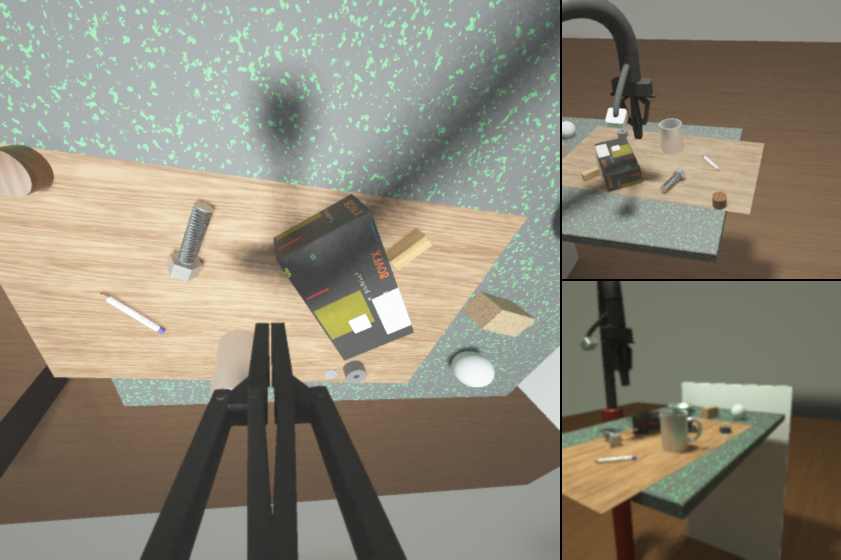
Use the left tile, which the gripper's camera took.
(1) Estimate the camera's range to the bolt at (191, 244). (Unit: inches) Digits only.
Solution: 10.0
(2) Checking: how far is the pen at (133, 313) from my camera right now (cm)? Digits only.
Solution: 31.9
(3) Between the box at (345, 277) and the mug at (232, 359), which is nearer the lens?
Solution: box
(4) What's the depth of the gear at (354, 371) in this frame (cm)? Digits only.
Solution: 40.9
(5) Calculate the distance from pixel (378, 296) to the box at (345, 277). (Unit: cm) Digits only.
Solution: 5.0
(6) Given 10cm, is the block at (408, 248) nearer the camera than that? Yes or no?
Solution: no
